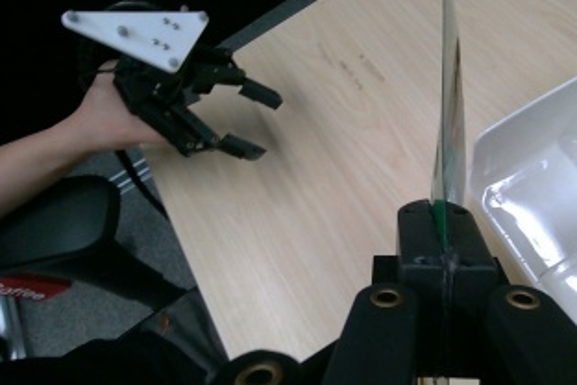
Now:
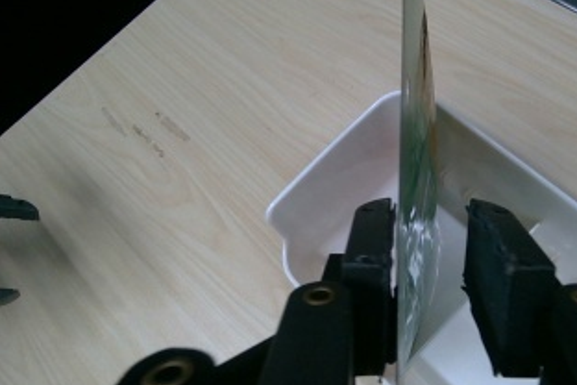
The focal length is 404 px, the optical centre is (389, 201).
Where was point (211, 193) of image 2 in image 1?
[396, 124]
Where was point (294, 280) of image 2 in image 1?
[472, 194]
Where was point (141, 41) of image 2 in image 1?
out of view
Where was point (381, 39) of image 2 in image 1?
[557, 35]
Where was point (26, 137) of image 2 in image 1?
[257, 53]
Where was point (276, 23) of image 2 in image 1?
[469, 4]
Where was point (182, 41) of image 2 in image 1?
[389, 4]
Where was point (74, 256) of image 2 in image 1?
[282, 147]
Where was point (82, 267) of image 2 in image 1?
[287, 156]
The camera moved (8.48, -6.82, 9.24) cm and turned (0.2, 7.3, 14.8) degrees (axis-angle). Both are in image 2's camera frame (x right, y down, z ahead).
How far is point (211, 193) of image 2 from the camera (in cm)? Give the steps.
In image 1: (396, 124)
Lens distortion: small
Corrected for the turn = (396, 124) rotated by (-0.2, -7.3, -14.8) degrees = (325, 132)
Shift in x = 325 - 211 = 114 px
Pixels from centre = 325 - 389 = -64 px
Depth = (focal length × move right - pixels from centre × move ahead) / shift = (404 × 8.48 - (-64) × 9.24) / 114 = (3425.92 - (-591.36)) / 114 = 4017.28 / 114 = 35.2 cm
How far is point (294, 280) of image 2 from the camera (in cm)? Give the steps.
In image 1: (472, 194)
Lens distortion: small
Corrected for the turn = (472, 194) rotated by (-0.2, -7.3, -14.8) degrees = (416, 181)
Shift in x = 416 - 294 = 122 px
Pixels from centre = 416 - 389 = 27 px
Depth = (focal length × move right - pixels from centre × move ahead) / shift = (404 × 8.48 - 27 × 9.24) / 122 = (3425.92 - 249.48) / 122 = 3176.44 / 122 = 26.0 cm
